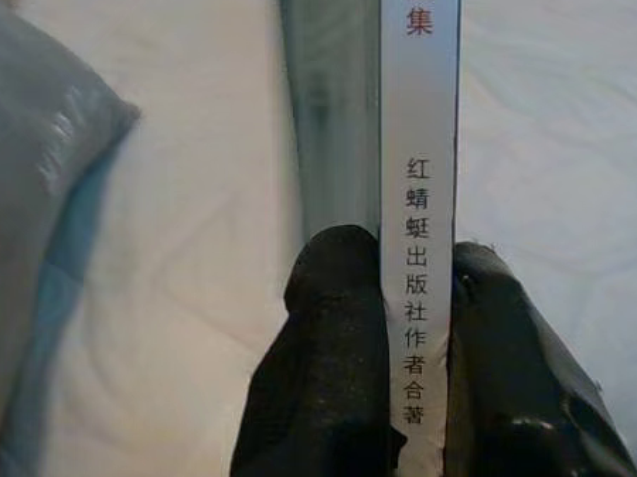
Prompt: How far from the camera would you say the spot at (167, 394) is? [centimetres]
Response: 32.1 centimetres

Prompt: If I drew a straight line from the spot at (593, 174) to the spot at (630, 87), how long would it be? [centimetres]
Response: 12.2 centimetres

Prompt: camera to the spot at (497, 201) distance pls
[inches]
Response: 15.3 inches

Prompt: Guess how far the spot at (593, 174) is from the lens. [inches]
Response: 15.6 inches

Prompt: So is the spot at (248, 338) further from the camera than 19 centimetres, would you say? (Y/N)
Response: Y

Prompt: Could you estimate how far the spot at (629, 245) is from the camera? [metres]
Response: 0.352 metres

